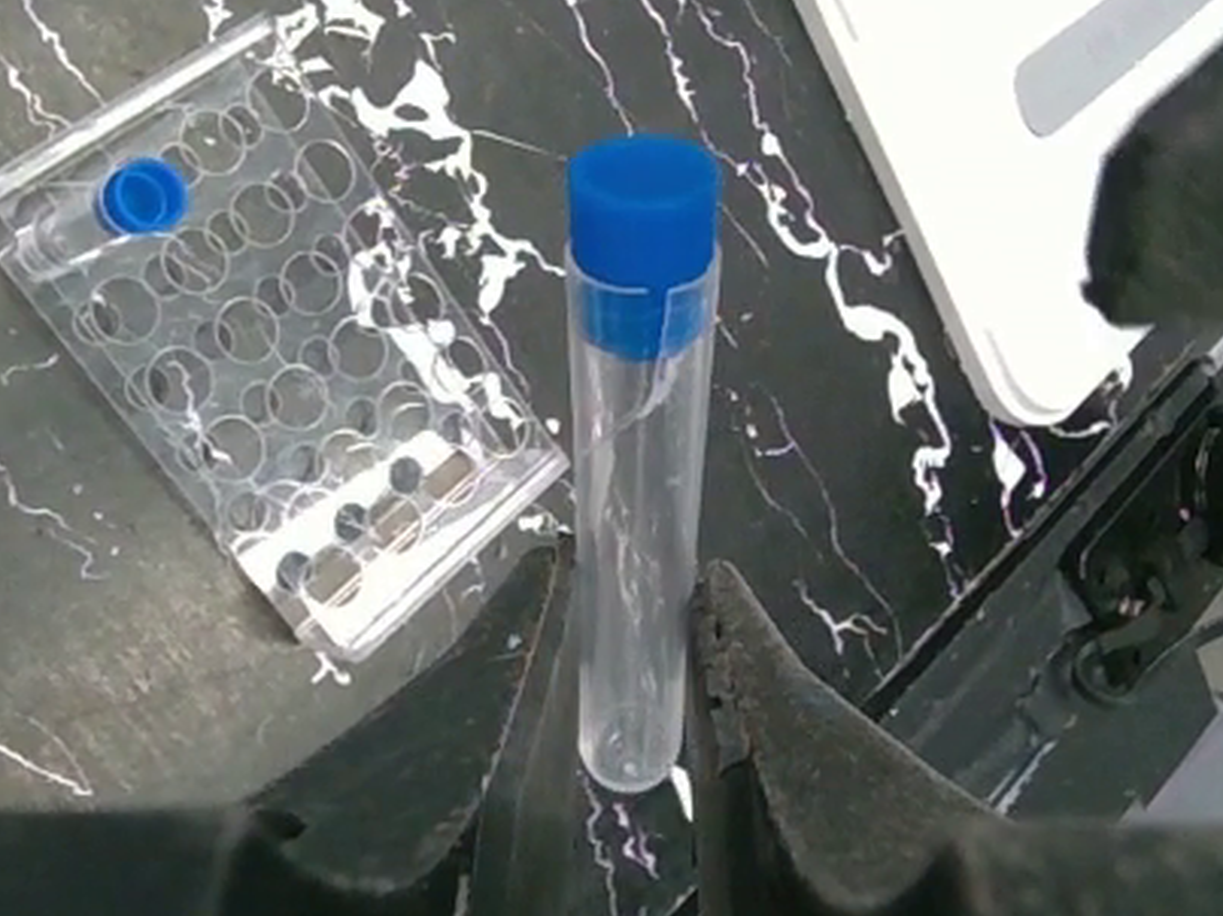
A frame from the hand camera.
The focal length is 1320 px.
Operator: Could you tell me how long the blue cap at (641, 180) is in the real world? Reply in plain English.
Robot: In the real world, the longest dimension of the blue cap at (641, 180) is about 1.9 cm.
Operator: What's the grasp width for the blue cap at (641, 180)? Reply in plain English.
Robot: From the image, the width of the blue cap at (641, 180) is estimated at 1.2 cm.
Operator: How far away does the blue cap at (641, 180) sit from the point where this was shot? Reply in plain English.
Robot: The image puts the blue cap at (641, 180) at a depth of 10.7 cm.
